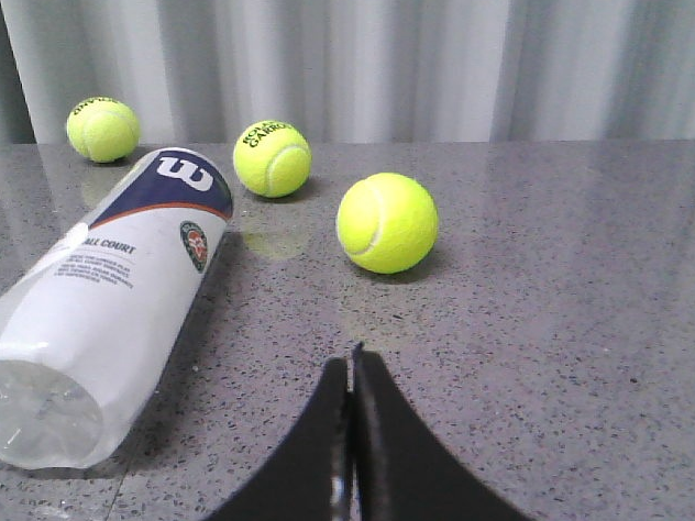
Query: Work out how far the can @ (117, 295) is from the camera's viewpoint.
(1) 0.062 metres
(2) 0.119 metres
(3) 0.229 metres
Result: 3
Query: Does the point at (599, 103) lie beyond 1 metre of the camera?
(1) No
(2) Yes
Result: 1
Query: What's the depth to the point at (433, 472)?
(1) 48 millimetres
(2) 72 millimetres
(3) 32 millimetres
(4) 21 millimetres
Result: 2
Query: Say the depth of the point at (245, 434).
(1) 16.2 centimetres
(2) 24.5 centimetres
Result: 2
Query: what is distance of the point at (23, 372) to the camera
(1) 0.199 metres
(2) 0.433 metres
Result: 1
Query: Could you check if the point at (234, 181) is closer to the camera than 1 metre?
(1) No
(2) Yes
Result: 2
